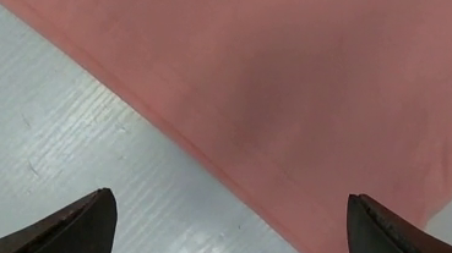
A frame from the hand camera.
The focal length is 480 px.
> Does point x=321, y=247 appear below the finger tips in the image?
yes
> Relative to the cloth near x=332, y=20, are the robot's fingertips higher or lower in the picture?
lower
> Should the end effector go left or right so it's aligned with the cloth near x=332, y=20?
right
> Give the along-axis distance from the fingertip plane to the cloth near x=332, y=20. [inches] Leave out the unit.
5.8
